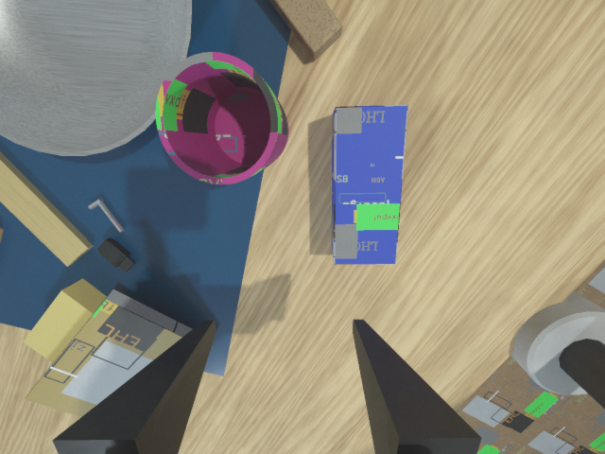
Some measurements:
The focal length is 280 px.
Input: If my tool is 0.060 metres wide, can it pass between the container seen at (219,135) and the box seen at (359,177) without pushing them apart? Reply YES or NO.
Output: NO
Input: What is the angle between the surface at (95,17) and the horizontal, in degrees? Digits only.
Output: 0
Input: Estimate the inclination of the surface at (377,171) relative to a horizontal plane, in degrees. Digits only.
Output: 0
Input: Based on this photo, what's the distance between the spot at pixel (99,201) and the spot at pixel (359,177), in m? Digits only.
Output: 0.229
